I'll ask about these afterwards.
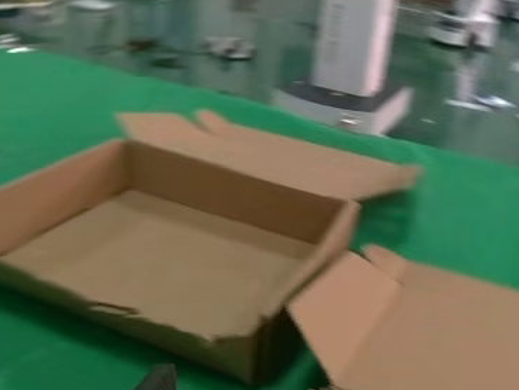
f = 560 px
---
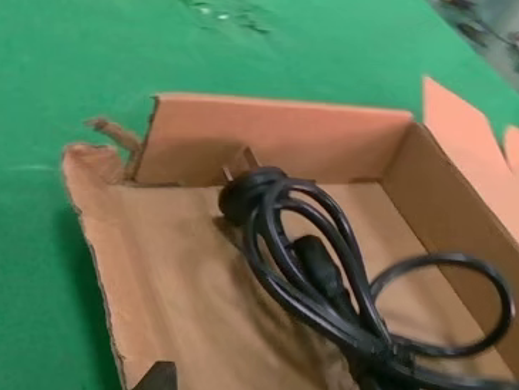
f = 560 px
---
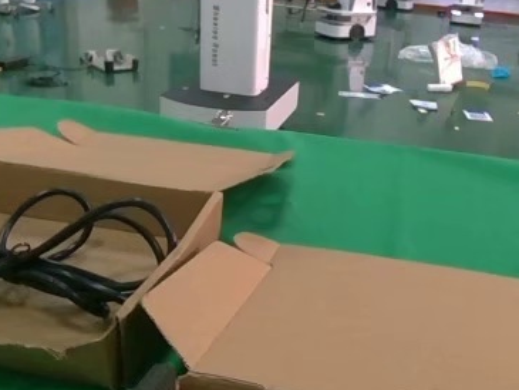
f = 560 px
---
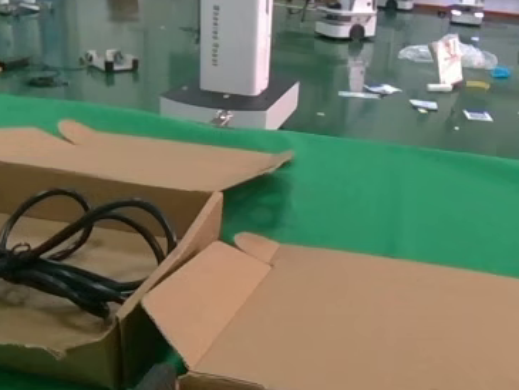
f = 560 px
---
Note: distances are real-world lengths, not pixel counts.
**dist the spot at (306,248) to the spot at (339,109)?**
3060 millimeters

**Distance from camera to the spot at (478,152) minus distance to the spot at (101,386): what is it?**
2561 millimeters

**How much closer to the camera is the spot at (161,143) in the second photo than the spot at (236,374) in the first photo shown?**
89 millimeters

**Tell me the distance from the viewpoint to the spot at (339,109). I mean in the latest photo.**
3475 millimeters

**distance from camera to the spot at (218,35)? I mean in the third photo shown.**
2569 millimeters

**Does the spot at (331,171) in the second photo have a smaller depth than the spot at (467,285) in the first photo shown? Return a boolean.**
True

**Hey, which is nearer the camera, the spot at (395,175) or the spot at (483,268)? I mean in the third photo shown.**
The spot at (483,268)

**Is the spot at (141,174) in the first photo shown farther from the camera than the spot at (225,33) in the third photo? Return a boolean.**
False

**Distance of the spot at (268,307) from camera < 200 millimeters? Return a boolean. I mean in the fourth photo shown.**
False

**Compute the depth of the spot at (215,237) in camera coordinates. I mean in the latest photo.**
488 millimeters

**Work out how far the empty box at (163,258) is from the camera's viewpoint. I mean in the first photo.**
485 millimeters

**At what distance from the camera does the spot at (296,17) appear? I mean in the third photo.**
5861 millimeters

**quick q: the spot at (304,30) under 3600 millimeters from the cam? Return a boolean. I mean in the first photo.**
False

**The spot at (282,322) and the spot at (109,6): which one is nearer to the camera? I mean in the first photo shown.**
The spot at (282,322)

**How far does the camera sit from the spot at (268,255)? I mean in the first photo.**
499 millimeters

